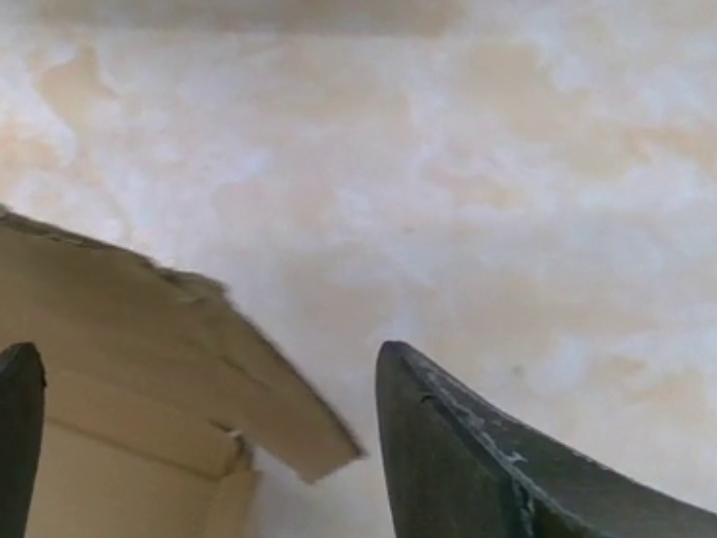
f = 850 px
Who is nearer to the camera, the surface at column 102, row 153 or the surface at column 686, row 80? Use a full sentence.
Of the surface at column 686, row 80 and the surface at column 102, row 153, the one nearer the lens is the surface at column 102, row 153.
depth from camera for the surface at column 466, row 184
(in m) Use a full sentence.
The surface at column 466, row 184 appears at a camera distance of 0.335 metres.
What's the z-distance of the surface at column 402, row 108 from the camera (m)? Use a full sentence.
Relative to the camera, the surface at column 402, row 108 sits at a depth of 0.345 metres.
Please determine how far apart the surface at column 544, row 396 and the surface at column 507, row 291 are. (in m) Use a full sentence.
Measured point to point, the surface at column 544, row 396 and the surface at column 507, row 291 are 0.040 metres apart.
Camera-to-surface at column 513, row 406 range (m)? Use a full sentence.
In camera coordinates, the surface at column 513, row 406 has a depth of 0.299 metres.
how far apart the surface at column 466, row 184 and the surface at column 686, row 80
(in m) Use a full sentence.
As the crow flies, the surface at column 466, row 184 to the surface at column 686, row 80 is 0.112 metres.
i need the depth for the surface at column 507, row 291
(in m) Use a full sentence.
The range from the camera to the surface at column 507, row 291 is 0.318 metres.
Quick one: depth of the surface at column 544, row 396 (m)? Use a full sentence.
From the viewpoint of this photo, the surface at column 544, row 396 is 0.303 metres away.
